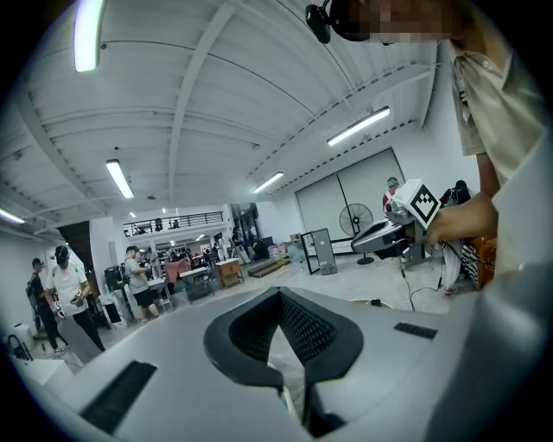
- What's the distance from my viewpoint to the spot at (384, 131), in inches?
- 89.6 in
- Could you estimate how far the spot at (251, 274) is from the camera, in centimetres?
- 413.4 cm
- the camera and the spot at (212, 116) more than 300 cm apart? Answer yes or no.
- no
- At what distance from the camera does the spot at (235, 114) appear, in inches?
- 54.9 in
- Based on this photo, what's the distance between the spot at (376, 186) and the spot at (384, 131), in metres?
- 1.469 m
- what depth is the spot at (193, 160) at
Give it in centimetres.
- 200.4 cm
